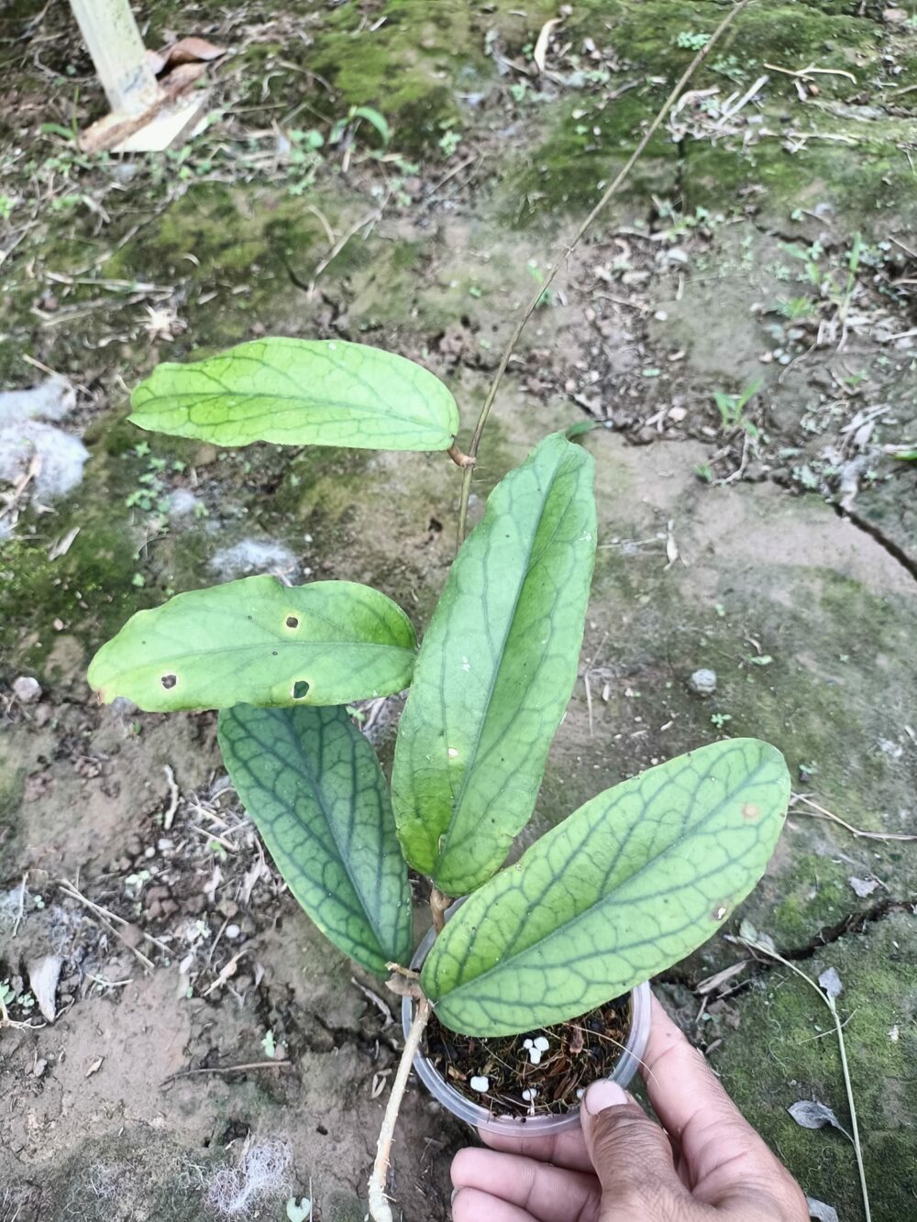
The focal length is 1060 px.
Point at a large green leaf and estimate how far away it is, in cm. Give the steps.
Location: (498, 671)
Edge pixels: (439, 887), (560, 436)
Size in pixels = √((560 - 439)² + (887 - 436)²) = 467 px
Actual size ≈ 14.1 cm
Distance = focal length · actual size / size in pixels = 1060 · 14.1 / 467 = 32.0 cm
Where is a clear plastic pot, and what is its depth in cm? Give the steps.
Location: (526, 1122)
Edge pixels: (418, 1075), (641, 1059)
Size in pixels = √((641 - 418)² + (1075 - 1059)²) = 224 px
Actual size ≈ 7.4 cm
Distance = focal length · actual size / size in pixels = 1060 · 7.4 / 224 = 35.0 cm
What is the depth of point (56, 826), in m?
0.43
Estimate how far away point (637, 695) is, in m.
0.45
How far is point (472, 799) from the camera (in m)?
0.32
